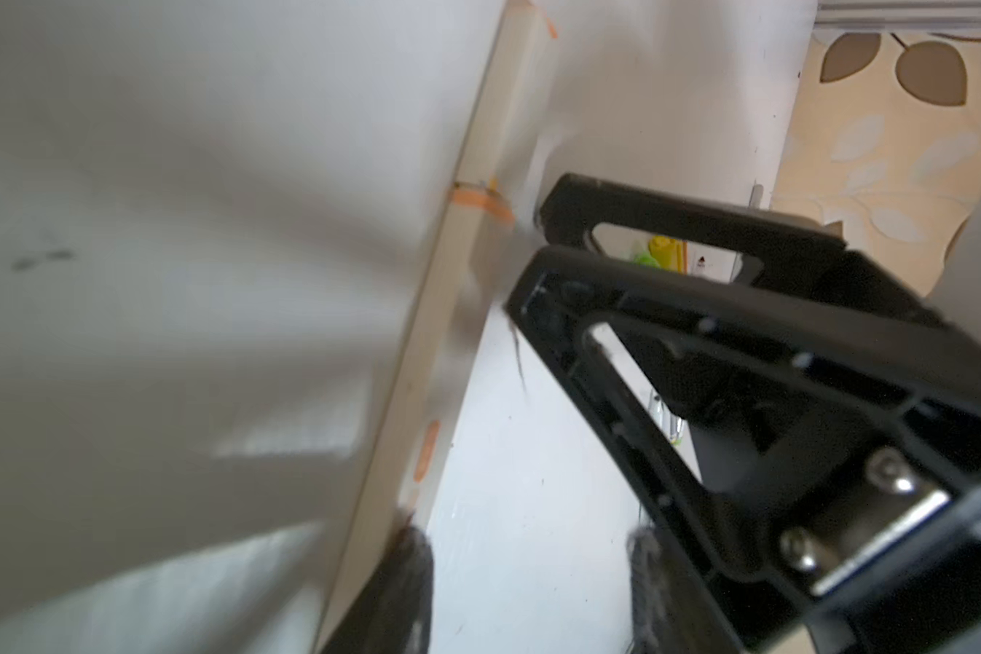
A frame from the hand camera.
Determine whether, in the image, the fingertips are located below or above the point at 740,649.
The fingertips appear above the point at 740,649 in the image.

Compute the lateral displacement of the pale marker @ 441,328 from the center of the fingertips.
Roughly 1.8 centimeters to the left.

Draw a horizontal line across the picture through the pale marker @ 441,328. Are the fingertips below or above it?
In the picture, the fingertips are below the pale marker @ 441,328.

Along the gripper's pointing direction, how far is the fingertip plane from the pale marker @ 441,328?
2.5 centimeters from the fingertips.

